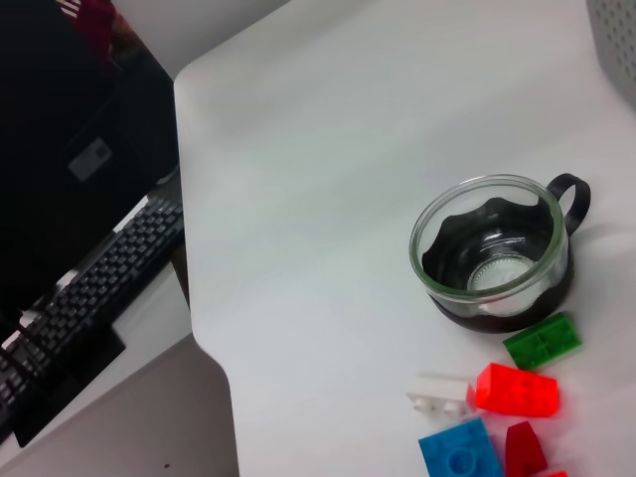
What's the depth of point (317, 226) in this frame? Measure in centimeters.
42.5 cm
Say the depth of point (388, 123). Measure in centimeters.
45.8 cm
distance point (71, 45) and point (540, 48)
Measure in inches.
19.0 in
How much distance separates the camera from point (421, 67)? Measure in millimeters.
481 mm
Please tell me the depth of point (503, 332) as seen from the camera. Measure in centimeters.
30.5 cm
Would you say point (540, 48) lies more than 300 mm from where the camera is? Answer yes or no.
Yes
